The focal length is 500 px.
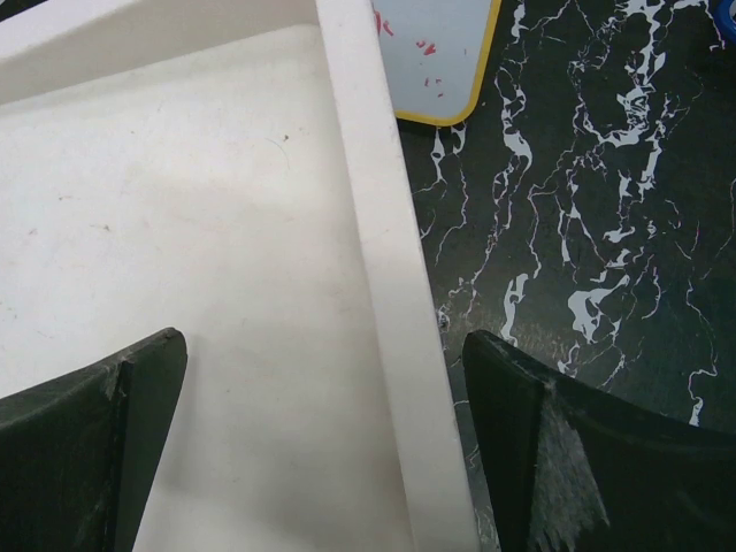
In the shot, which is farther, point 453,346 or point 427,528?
point 453,346

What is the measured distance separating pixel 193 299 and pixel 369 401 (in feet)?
0.216

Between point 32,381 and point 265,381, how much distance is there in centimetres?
8.2

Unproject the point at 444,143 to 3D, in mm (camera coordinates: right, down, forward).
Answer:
(62, -108, 410)

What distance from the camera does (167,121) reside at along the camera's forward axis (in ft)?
0.536

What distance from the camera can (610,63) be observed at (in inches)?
15.91

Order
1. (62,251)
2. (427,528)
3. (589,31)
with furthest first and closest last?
(589,31), (62,251), (427,528)

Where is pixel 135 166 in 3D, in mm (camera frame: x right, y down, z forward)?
(-79, -37, 164)

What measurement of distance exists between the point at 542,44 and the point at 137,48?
35.2cm

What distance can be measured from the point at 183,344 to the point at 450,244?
0.284 m

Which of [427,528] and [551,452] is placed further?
[427,528]

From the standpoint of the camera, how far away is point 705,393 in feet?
1.195

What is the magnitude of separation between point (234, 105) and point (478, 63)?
241mm

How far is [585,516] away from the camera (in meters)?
0.073

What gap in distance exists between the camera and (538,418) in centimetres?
9.1

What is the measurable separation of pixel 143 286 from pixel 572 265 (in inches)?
12.67

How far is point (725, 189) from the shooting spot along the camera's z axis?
382 mm

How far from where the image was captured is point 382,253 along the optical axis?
0.401ft

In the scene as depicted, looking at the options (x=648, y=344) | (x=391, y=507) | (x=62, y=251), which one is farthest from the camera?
(x=648, y=344)

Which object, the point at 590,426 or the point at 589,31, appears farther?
the point at 589,31

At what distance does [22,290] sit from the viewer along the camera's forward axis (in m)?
0.168

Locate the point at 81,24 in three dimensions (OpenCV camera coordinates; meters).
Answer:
(-0.091, -0.079, 0.153)

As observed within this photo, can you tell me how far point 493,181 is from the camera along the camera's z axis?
1.316 feet
